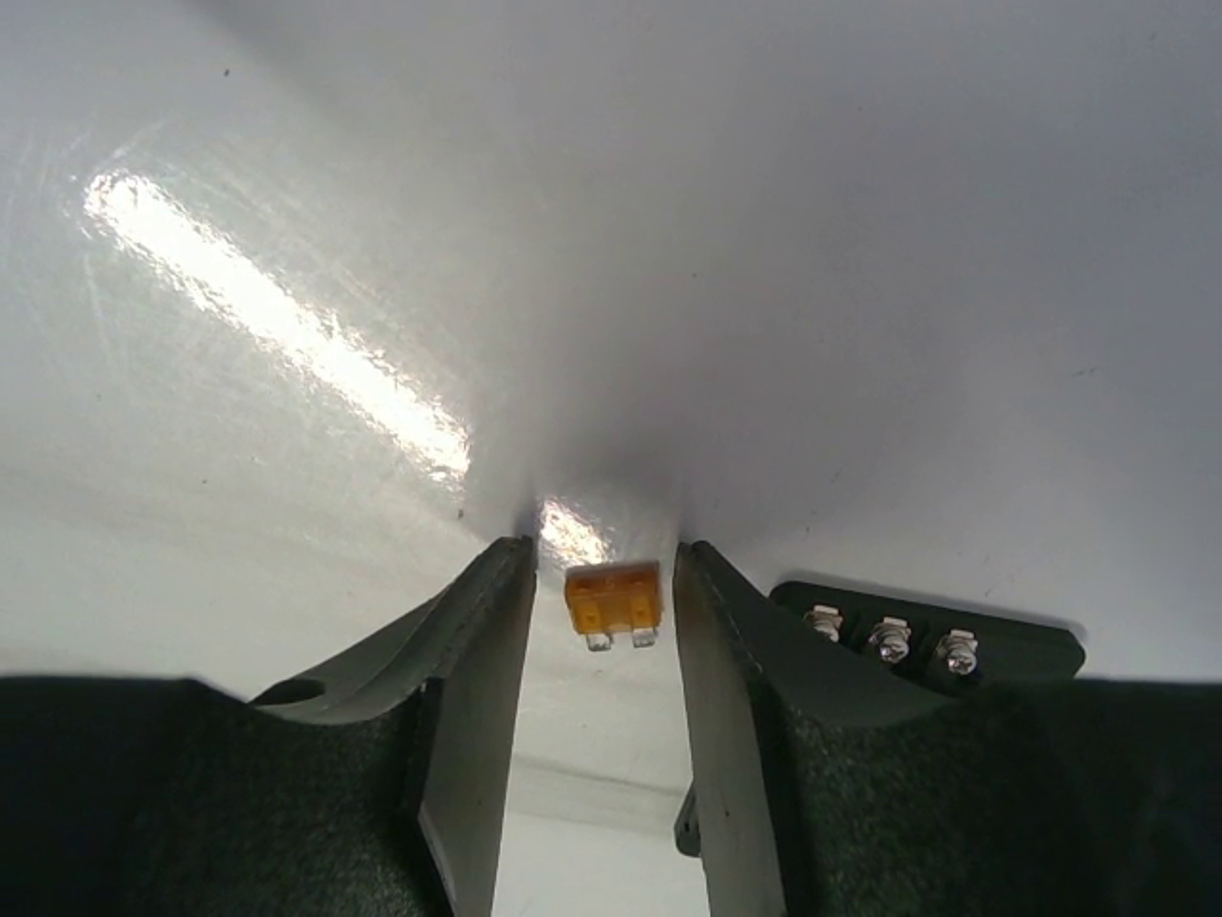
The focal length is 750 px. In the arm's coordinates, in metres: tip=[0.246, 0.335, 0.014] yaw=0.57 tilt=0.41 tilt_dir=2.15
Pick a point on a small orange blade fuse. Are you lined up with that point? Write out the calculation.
Small orange blade fuse: at (611, 597)
Where the gripper would land: (587, 553)
Gap right in the picture ≈ 0.005 m
Gap up in the picture ≈ -0.007 m
Picture right, in the arm's axes = (cos(yaw), sin(yaw)) = (cos(0.57), sin(0.57)) = (0.842, 0.540)
Picture up, in the arm's axes = (-sin(yaw), cos(yaw)) = (-0.540, 0.842)
Move = gap right * picture right + gap up * picture up = 0.005 * (0.842, 0.540) + (-0.007) * (-0.540, 0.842) = (0.008, -0.003) m
New position = tip + move = (0.246, 0.335) + (0.008, -0.003) = (0.254, 0.332) m
Length of the move = sqrt(0.008^2 + (-0.003)^2) = 0.009 m
Lined up (within 0.02 m)? 0.009 < 0.02, so yes
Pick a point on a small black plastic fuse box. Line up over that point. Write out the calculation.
Small black plastic fuse box: at (993, 642)
Where the gripper would land: (587, 553)
Gap right in the picture ≈ 0.084 m
Gap up in the picture ≈ -0.019 m
Picture right, in the arm's axes = (cos(yaw), sin(yaw)) = (cos(0.57), sin(0.57)) = (0.842, 0.540)
Picture up, in the arm's axes = (-sin(yaw), cos(yaw)) = (-0.540, 0.842)
Move = gap right * picture right + gap up * picture up = 0.084 * (0.842, 0.540) + (-0.019) * (-0.540, 0.842) = (0.081, 0.029) m
New position = tip + move = (0.246, 0.335) + (0.081, 0.029) = (0.327, 0.364) m
Length of the move = sqrt(0.081^2 + 0.029^2) = 0.086 m
Already lined up (within 0.02 m)? 0.086 >= 0.02, so no
